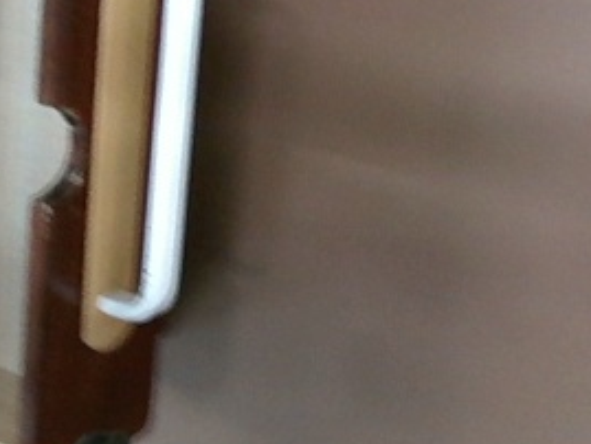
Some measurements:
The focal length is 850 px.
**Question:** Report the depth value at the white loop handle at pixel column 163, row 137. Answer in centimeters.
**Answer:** The depth is 38.5 cm.

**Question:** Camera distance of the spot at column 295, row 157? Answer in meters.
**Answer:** It's 0.512 m away.

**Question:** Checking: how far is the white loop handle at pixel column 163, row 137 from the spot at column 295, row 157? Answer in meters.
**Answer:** I get 0.139 m.

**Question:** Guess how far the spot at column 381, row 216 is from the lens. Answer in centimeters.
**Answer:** I'd say 48.7 cm.

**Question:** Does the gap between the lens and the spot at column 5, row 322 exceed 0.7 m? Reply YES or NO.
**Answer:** NO.

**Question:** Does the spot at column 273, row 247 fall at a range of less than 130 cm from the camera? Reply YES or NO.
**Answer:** YES.

